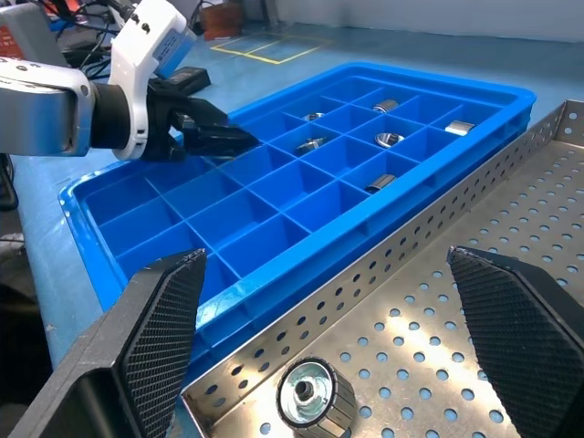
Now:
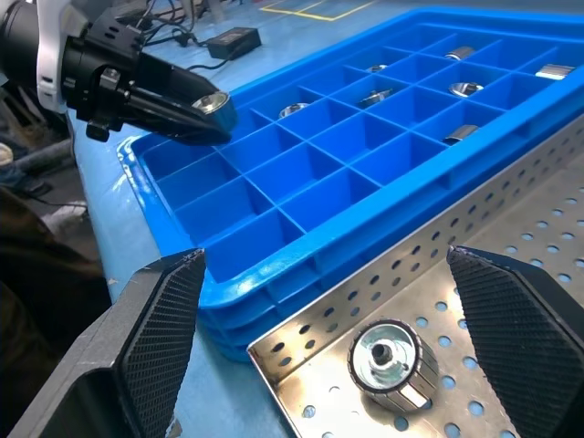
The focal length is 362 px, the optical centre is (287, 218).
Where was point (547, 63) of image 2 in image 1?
[454, 119]
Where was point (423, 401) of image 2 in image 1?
[342, 431]
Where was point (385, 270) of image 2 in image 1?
[311, 311]
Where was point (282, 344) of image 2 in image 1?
[215, 386]
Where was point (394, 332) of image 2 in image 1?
[317, 369]
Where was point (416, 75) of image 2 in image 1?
[347, 125]
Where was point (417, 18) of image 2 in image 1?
[350, 72]
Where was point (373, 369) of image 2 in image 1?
[298, 404]
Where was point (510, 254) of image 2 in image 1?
[423, 289]
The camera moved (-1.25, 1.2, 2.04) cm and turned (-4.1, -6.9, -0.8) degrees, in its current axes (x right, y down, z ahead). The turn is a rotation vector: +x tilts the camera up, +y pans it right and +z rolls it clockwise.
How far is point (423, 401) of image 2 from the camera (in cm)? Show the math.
Match in image 1: (342, 431)
Lens distortion: small
With the camera's turn undone = (342, 431) rotated by (4.1, 6.9, 0.8) degrees = (382, 403)
Parallax in x = 382 - 423 = -41 px
Pixels from centre = 382 - 287 = 95 px
Depth = (focal length * move right - pixels from centre * move ahead) / parallax = (362 * (-1.25) - 95 * 2.04) / (-41) = (-452.5 - 193.8) / (-41) = -646.3 / (-41) = 15.8 cm
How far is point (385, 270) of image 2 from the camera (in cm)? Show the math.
Match in image 1: (311, 311)
Lens distortion: small
With the camera's turn undone = (311, 311) rotated by (4.1, 6.9, 0.8) degrees = (354, 286)
Parallax in x = 354 - 385 = -31 px
Pixels from centre = 354 - 287 = 67 px
Depth = (focal length * move right - pixels from centre * move ahead) / parallax = (362 * (-1.25) - 67 * 2.04) / (-31) = (-452.5 - 136.68) / (-31) = -589.18 / (-31) = 19.0 cm
